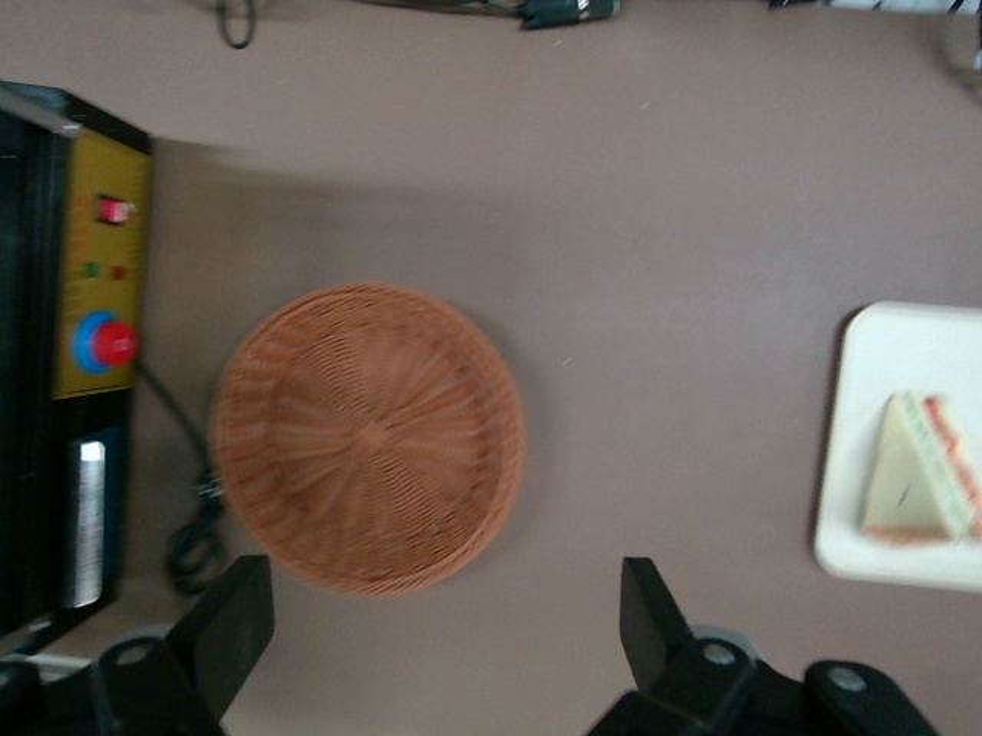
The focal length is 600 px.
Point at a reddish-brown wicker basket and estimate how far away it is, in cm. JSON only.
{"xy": [370, 428], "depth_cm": 58.7}
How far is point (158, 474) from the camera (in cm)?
61.9
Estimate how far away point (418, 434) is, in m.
0.584
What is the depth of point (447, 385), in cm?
57.8
